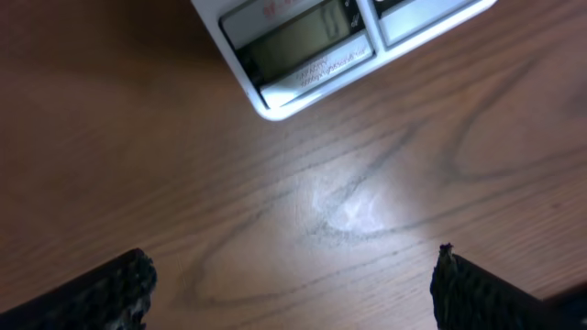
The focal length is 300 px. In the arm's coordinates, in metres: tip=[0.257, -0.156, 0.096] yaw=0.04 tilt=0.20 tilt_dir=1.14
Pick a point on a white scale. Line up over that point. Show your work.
White scale: at (300, 46)
Going straight down, the gripper lands at: (279, 172)
Gap right in the image ~ 0.011 m
Gap up in the image ~ 0.077 m
Image right, in the arm's axes = (cos(yaw), sin(yaw)) = (cos(0.04), sin(0.04)) = (0.999, 0.040)
Image up, in the arm's axes = (-sin(yaw), cos(yaw)) = (-0.040, 0.999)
Move = gap right * image right + gap up * image up = 0.011 * (0.999, 0.040) + 0.077 * (-0.040, 0.999) = (0.008, 0.077) m
Goal = tip + move = (0.257, -0.156) + (0.008, 0.077) = (0.265, -0.079) m
Distance to move = sqrt(0.008**2 + 0.077**2) = 0.077 m
Lined up before moving (within 0.02 m)? 0.077 >= 0.02, so no
